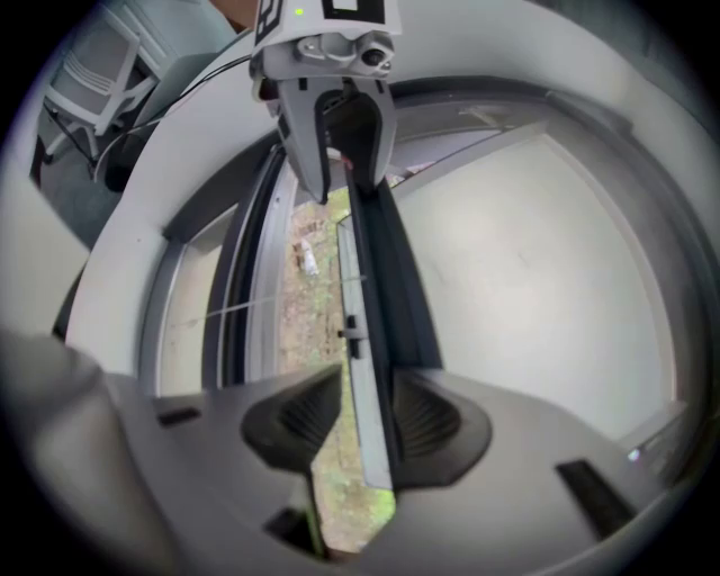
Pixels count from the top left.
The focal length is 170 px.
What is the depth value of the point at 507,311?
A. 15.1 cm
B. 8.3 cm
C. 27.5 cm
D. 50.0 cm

C

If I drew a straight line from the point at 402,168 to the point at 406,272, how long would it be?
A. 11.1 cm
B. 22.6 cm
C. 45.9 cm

C

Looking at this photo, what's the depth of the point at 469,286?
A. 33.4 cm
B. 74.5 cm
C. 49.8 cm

A

